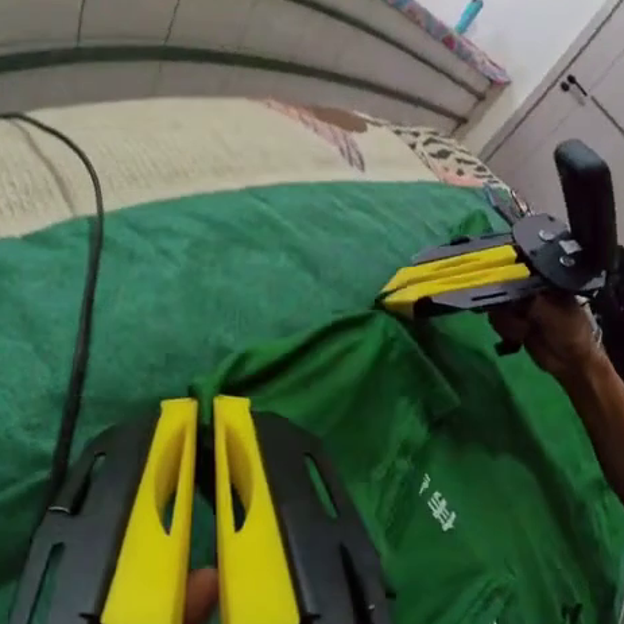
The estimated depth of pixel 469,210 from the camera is 71.9 centimetres.
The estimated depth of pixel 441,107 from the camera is 208.7 centimetres.
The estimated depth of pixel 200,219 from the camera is 30.6 centimetres.
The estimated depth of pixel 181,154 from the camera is 38.4 centimetres.
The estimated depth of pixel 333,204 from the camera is 43.0 centimetres.
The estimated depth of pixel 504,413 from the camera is 39.9 centimetres.
